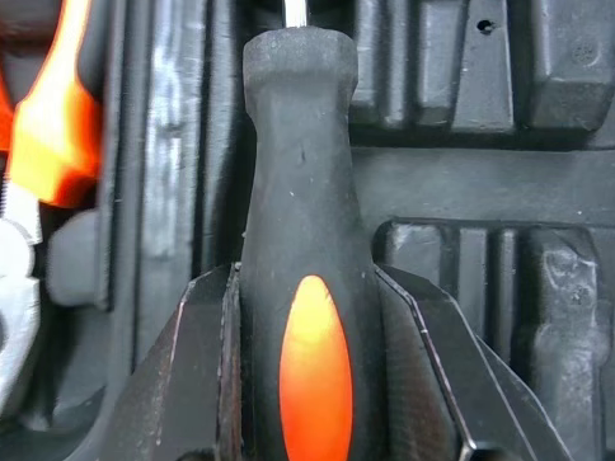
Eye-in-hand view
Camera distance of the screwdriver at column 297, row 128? 3.3 inches
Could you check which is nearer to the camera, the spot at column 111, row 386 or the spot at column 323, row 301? The spot at column 323, row 301
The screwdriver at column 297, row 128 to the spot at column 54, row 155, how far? 2.4 inches
